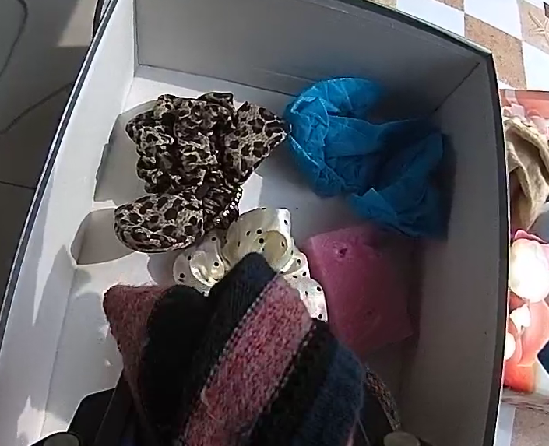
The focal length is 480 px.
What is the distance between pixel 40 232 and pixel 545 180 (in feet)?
1.02

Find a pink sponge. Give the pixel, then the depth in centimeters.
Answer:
[366, 279], 26.3 centimeters

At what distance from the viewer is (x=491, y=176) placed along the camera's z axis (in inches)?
8.76

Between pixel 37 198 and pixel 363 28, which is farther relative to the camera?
pixel 363 28

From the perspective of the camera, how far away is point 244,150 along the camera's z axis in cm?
25.1

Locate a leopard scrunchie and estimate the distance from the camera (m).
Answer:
[195, 155], 0.239 m

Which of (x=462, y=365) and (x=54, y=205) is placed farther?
(x=462, y=365)

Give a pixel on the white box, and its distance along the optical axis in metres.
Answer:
[304,22], 0.248 metres

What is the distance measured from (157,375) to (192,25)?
0.23 meters

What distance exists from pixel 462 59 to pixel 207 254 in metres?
0.18

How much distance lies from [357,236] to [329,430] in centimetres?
19.9

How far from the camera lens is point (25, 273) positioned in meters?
0.16

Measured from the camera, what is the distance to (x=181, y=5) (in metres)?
0.24

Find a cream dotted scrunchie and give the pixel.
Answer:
[249, 240]

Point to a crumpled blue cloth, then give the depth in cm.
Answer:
(358,147), 27.8 cm

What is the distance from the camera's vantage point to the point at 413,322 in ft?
0.88

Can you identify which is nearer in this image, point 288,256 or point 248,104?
point 288,256

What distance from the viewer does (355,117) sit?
11.34 inches

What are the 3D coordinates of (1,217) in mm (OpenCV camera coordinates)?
(-495, -12, 773)

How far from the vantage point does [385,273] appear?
0.876 ft

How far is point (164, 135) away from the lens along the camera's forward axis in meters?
0.24

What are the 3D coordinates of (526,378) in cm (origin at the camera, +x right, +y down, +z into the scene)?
(13.8, 8.3, 22.5)
